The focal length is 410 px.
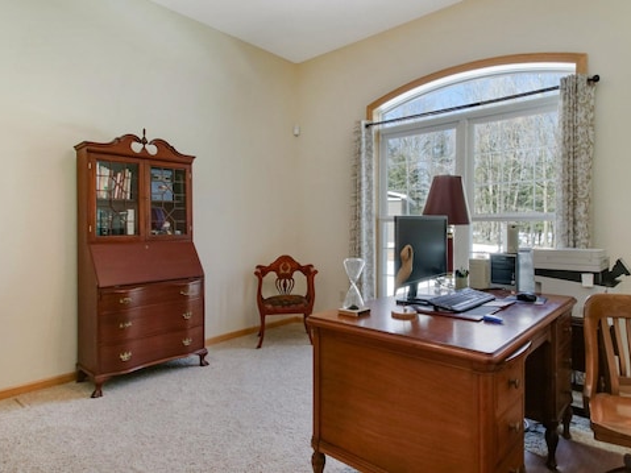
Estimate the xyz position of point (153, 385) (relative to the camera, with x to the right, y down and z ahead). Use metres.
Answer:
(-1.19, 1.10, 3.13)

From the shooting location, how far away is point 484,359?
123cm

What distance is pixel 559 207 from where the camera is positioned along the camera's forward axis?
2841 mm

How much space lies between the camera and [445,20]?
357cm

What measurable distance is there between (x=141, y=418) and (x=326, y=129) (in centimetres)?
329

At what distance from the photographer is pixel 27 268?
308 cm

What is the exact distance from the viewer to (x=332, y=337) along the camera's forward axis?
67.6 inches

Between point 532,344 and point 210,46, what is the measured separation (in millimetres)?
3873

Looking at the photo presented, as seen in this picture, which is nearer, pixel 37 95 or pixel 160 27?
pixel 37 95

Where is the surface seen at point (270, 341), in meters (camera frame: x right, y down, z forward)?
(-0.44, 1.06, 4.16)

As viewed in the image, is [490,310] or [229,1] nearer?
[490,310]

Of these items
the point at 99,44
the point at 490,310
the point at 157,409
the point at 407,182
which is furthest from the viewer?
the point at 407,182

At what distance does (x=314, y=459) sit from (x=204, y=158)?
3049 millimetres

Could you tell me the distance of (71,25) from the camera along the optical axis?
3.25 m

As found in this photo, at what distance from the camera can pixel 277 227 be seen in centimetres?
475

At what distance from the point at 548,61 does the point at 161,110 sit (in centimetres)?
324

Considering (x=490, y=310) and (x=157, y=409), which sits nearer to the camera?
(x=490, y=310)

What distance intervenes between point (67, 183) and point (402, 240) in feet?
8.89

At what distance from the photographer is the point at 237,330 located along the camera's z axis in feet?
14.4

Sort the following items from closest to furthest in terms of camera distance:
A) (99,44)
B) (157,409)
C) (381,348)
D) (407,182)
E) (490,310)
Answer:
(381,348) < (490,310) < (157,409) < (99,44) < (407,182)

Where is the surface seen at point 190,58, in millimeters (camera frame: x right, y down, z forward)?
(-1166, -1675, 3947)

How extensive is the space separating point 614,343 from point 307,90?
3967 millimetres

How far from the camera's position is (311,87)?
476 cm
